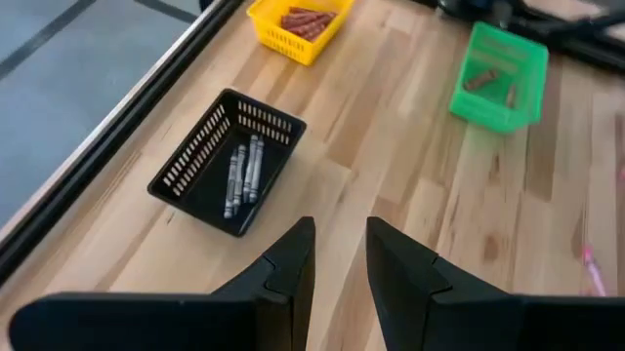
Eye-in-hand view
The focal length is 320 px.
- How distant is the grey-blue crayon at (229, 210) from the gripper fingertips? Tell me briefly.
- Looks like 28.0 cm.
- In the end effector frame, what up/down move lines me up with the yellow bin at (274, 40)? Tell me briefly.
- Move 8.8 cm up.
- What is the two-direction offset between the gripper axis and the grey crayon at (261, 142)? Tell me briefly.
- The gripper should go 7.9 cm left and 4.0 cm down.
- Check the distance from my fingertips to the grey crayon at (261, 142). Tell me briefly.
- About 31.4 cm.
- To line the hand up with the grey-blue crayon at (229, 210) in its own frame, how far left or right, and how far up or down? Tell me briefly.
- Move the gripper 11.0 cm left and 10.4 cm down.
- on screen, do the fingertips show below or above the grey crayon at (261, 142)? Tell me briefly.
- In the picture, the fingertips are below the grey crayon at (261, 142).
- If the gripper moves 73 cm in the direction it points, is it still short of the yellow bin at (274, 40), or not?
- no
